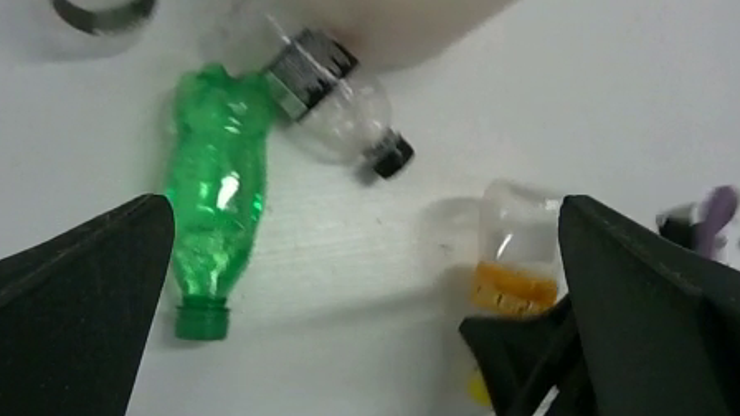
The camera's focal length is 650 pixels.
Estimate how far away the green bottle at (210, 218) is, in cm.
37.6
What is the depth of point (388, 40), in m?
0.43
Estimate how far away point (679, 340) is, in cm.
8.8
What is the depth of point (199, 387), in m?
0.38
